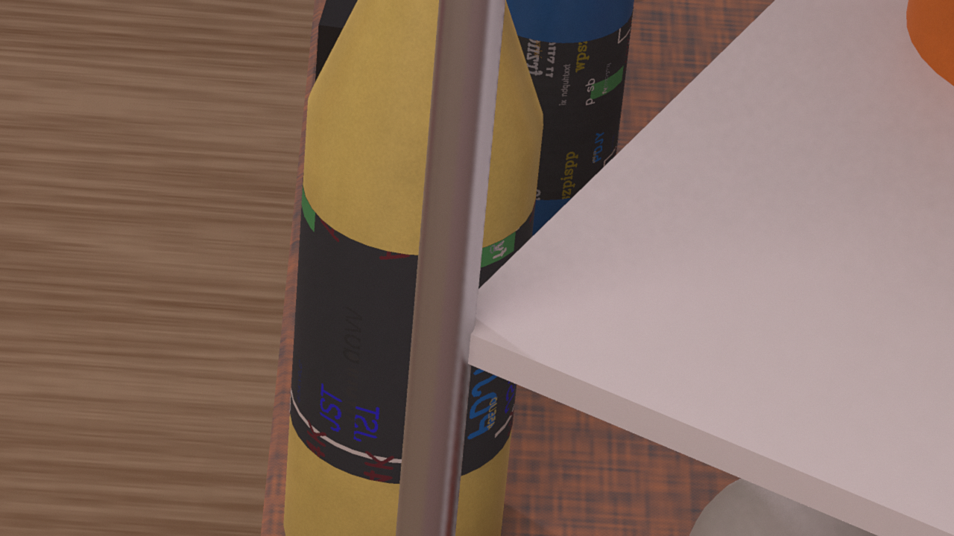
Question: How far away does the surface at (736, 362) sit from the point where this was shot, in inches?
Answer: Approximately 31.3 inches.

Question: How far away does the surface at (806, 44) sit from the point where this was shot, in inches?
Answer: Approximately 35.4 inches.

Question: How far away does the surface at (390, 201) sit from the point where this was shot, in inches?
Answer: Approximately 36.3 inches.

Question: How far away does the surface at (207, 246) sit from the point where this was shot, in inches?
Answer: Approximately 88.3 inches.

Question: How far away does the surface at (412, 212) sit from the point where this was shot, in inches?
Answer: Approximately 36.3 inches.

